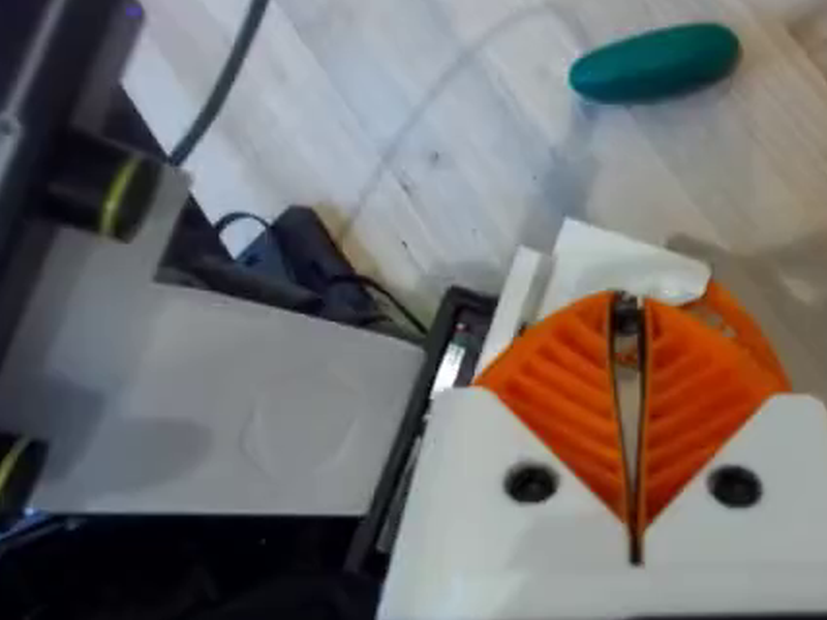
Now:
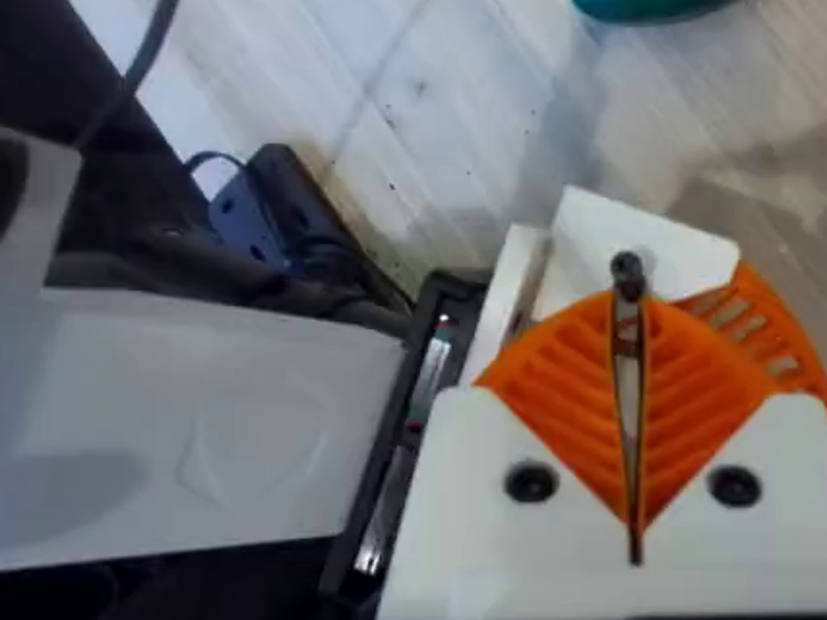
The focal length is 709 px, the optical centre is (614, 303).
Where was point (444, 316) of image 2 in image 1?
[460, 325]
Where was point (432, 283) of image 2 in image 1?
[450, 297]
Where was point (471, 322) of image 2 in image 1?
[482, 333]
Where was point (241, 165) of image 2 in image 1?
[266, 225]
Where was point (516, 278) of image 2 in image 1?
[528, 291]
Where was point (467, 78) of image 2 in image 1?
[477, 149]
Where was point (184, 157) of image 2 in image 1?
[214, 219]
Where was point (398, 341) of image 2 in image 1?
[419, 346]
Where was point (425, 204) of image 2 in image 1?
[433, 259]
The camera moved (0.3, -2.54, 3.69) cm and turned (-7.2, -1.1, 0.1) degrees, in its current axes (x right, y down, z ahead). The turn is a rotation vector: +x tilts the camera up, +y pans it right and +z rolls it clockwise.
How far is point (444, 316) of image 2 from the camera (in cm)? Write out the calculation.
In image 1: (460, 325)
Lens distortion: small
Corrected for the turn = (460, 325) rotated by (7.2, 1.1, -0.1) degrees = (474, 236)
Disparity in y = 236 - 316 = -80 px
Pixels from centre = 236 - 303 = -67 px
Depth = (focal length · move down - pixels from centre · move ahead) / disparity = (709 · (-2.54) - (-67) · 3.69) / (-80) = (-1800.86 - (-247.23)) / (-80) = -1553.63 / (-80) = 19.4 cm
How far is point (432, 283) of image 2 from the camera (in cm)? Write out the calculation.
In image 1: (450, 297)
Lens distortion: small
Corrected for the turn = (450, 297) rotated by (7.2, 1.1, -0.1) degrees = (463, 208)
Disparity in y = 208 - 283 = -75 px
Pixels from centre = 208 - 303 = -95 px
Depth = (focal length · move down - pixels from centre · move ahead) / disparity = (709 · (-2.54) - (-95) · 3.69) / (-75) = (-1800.86 - (-350.55)) / (-75) = -1450.31 / (-75) = 19.3 cm
